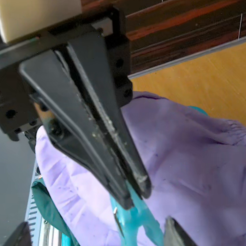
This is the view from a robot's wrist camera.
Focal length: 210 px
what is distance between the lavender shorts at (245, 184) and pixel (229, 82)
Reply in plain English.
Approximately 0.392 meters.

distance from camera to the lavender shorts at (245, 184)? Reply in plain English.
The camera is 0.241 meters from the lavender shorts at (245, 184).

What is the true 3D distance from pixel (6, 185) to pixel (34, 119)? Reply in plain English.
The distance is about 0.466 meters.

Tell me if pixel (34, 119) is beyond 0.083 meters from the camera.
Yes

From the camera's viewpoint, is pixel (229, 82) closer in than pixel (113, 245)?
No

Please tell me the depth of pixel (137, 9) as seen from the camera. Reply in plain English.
Somewhere near 0.621 meters.

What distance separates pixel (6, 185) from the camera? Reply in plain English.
I'd say 0.515 meters.

